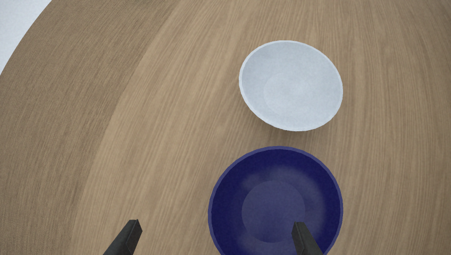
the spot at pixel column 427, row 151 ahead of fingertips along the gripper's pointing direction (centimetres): 7.8
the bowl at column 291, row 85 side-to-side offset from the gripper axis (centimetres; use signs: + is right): +8.2
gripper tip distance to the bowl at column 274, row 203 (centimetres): 9.3
